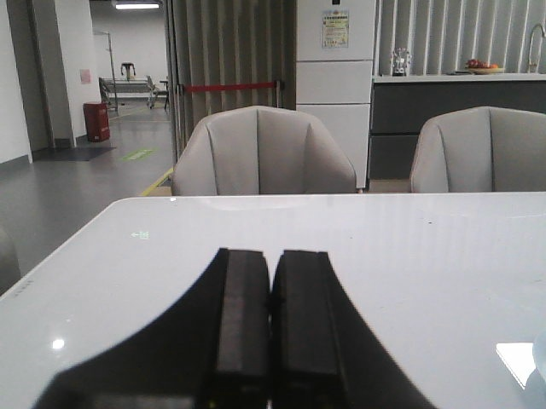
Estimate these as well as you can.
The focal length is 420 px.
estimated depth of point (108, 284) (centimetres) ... 55
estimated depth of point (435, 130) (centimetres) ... 106
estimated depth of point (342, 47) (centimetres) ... 294
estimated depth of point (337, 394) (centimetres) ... 7
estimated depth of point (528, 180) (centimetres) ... 106
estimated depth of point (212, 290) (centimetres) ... 9
